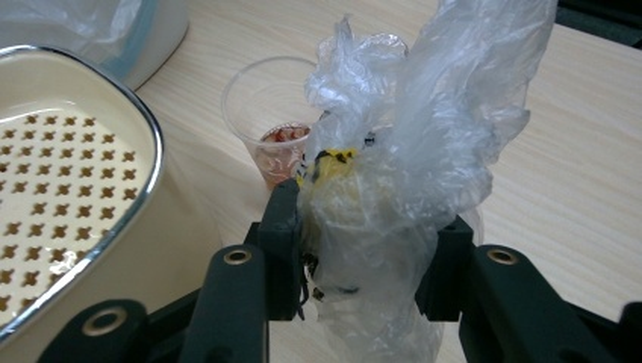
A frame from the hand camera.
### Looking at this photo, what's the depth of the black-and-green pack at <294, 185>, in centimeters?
I can't answer that: there isn't a black-and-green pack in the photo.

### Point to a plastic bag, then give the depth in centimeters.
<409, 152>, 8.3 cm

